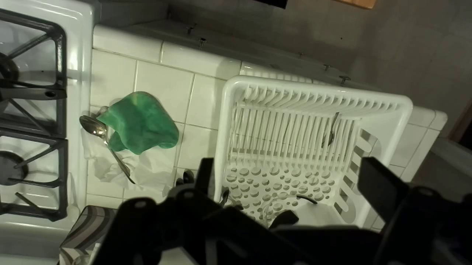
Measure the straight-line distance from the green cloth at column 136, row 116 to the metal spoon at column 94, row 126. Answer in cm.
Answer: 8.8 centimetres
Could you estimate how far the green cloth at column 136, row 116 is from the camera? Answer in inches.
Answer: 21.8 inches
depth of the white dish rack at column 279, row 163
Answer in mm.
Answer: 629 millimetres
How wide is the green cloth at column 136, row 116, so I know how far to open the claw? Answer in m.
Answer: 0.138 metres
